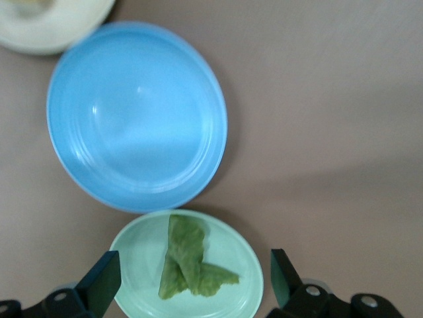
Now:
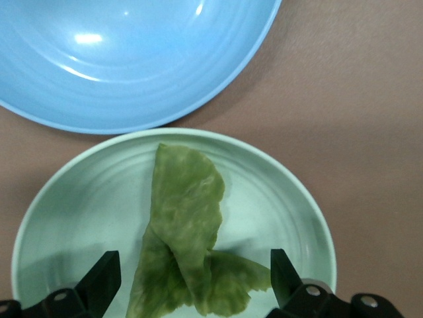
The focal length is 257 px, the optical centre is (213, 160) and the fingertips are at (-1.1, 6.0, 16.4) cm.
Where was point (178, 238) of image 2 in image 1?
[180, 259]
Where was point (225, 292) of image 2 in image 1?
[206, 284]
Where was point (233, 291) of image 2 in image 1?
[210, 284]
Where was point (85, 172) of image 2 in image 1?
[135, 230]
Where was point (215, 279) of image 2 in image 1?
[202, 278]
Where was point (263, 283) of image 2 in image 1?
[229, 280]
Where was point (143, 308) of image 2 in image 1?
[165, 290]
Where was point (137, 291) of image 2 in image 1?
[163, 282]
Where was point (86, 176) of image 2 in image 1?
[135, 231]
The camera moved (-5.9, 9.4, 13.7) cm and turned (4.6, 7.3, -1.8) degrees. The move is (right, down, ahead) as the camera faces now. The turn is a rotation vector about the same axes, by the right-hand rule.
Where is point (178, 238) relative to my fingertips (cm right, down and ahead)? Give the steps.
Same point in image 1: (180, 259)
Lens distortion: small
Corrected for the turn = (180, 259) rotated by (-4.6, -7.3, 1.8) degrees = (140, 285)
Parallax in y = 285 - 238 = 47 px
Pixels from centre = 285 - 160 = 125 px
Depth = (focal length * move down - pixels from centre * move ahead) / parallax = (257 * 9.4 - 125 * 13.7) / 47 = (2415.8 - 1712.5) / 47 = 703.3 / 47 = 15.0 cm
Right of the camera = (x - centre x) * depth / focal length = (178 - 213) * 15.0 / 257 = -2.0 cm
Down from the camera = (y - centre y) * depth / focal length = (238 - 160) * 15.0 / 257 = 4.6 cm
From the fingertips = (right, down, depth) - fingertips = (-2.0, 4.6, 15.0) - (-1.1, 6.0, 16.4) = (-0.9, -1.4, -1.4) cm
Between the fingers? maybe
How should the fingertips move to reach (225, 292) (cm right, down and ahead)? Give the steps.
Same point in image 1: (206, 284)
Lens distortion: small
Corrected for the turn = (206, 284) rotated by (-4.6, -7.3, 1.8) degrees = (167, 312)
Parallax in x = 167 - 225 = -58 px
Pixels from centre = 167 - 213 = -46 px
Depth = (focal length * move right - pixels from centre * move ahead) / parallax = (257 * (-5.9) - (-46) * 13.7) / (-58) = (-1516.3 - (-630.2)) / (-58) = -886.1 / (-58) = 15.3 cm
Right of the camera: about 0.8 cm
Down from the camera: about 8.0 cm
From the fingertips = (right, down, depth) - fingertips = (0.8, 8.0, 15.3) - (-1.1, 6.0, 16.4) = (1.9, 2.0, -1.1) cm
Between the fingers? no
